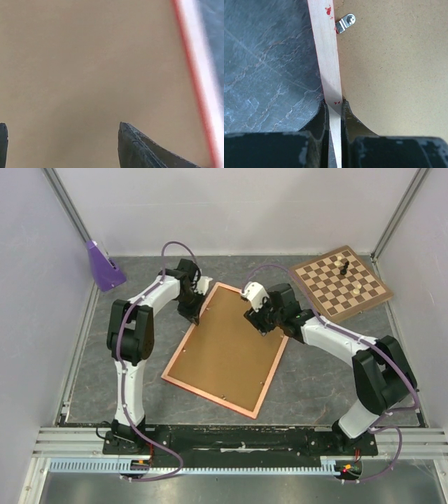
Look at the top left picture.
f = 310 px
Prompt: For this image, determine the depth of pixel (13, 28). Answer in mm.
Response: I'd estimate 217 millimeters.

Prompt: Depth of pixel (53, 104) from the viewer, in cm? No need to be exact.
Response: Somewhere near 23 centimeters.

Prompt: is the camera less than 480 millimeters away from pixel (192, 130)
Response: Yes.

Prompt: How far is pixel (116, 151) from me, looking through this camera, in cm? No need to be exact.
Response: Estimated at 25 centimeters.

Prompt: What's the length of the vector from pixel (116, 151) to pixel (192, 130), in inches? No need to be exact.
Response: I'd say 3 inches.

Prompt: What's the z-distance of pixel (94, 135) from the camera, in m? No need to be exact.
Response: Roughly 0.24 meters from the viewpoint.

